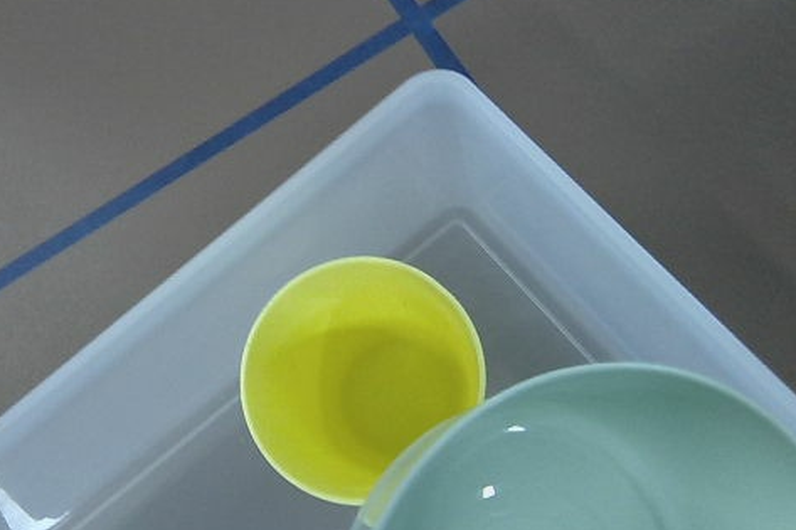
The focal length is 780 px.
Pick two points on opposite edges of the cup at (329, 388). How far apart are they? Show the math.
True span ≈ 8.3 cm
Endpoints: (259, 448), (445, 290)
Apparent span = √((445 − 259)² + (448 − 290)²) = 244 px
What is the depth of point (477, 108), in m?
0.243
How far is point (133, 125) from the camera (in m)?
0.392
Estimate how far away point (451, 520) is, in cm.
21.7
